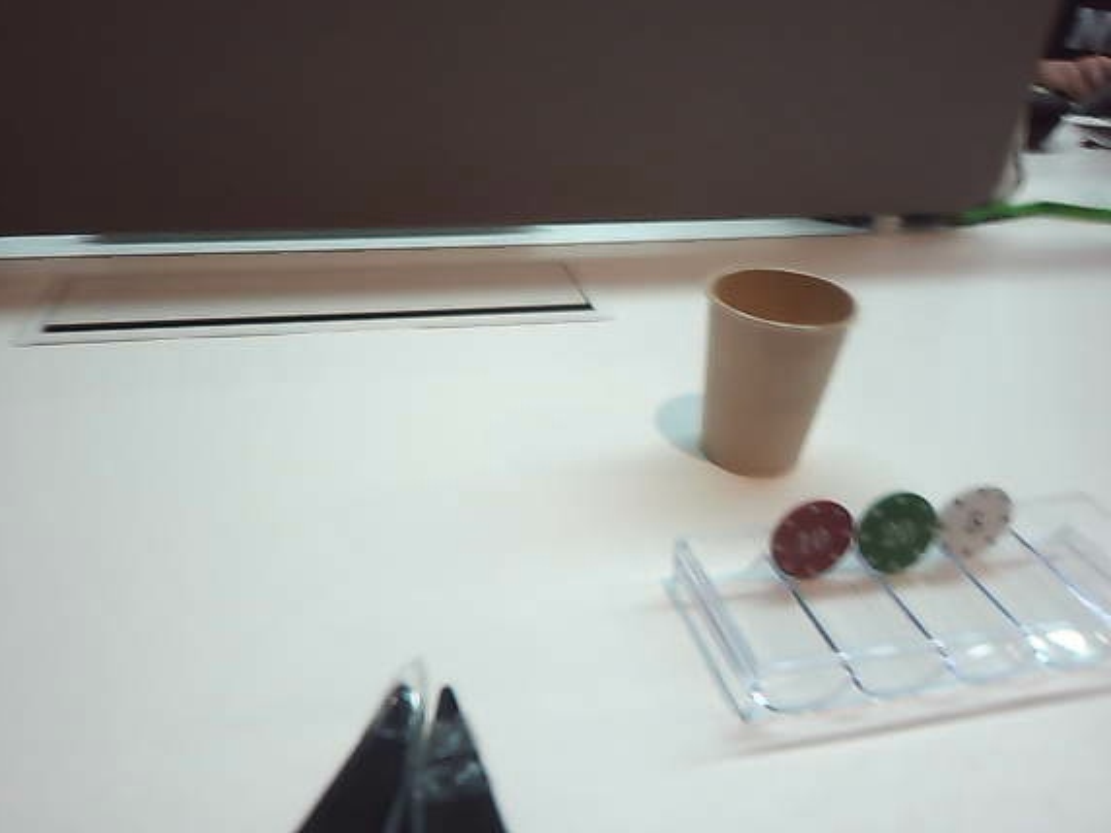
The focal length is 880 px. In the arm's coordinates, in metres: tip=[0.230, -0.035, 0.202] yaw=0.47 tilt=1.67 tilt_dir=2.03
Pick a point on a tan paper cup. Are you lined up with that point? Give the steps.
Tan paper cup: at (781, 352)
Going straight down, the gripper lands: below the picture
Offset right in the picture ≈ 0.136 m
Offset up in the picture ≈ 0.312 m
Picture right, in the arm's axes = (cos(yaw), sin(yaw)) = (cos(0.47), sin(0.47)) = (0.892, 0.453)
Picture up, in the arm's axes = (-sin(yaw), cos(yaw)) = (-0.453, 0.892)
Move = offset right × picture right + offset up × picture up = 0.136 × (0.892, 0.453) + 0.312 × (-0.453, 0.892) = (-0.020, 0.340) m
New position = tip + move = (0.230, -0.035) + (-0.020, 0.340) = (0.210, 0.305) m
Distance to move = √((-0.020)² + 0.340²) = 0.341 m
Lined up (within 0.02 m)? 0.341 ≥ 0.02, so no
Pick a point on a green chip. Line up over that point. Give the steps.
Green chip: at (898, 527)
Going straight down, the gripper lands: below the picture
Offset right in the picture ≈ 0.179 m
Offset up in the picture ≈ 0.257 m
Picture right, in the arm's axes = (cos(yaw), sin(yaw)) = (cos(0.47), sin(0.47)) = (0.892, 0.453)
Picture up, in the arm's axes = (-sin(yaw), cos(yaw)) = (-0.453, 0.892)
Move = offset right × picture right + offset up × picture up = 0.179 × (0.892, 0.453) + 0.257 × (-0.453, 0.892) = (0.043, 0.310) m
New position = tip + move = (0.230, -0.035) + (0.043, 0.310) = (0.273, 0.275) m
Distance to move = √(0.043² + 0.310²) = 0.313 m
Lined up before moving (within 0.02 m)? 0.313 ≥ 0.02, so no
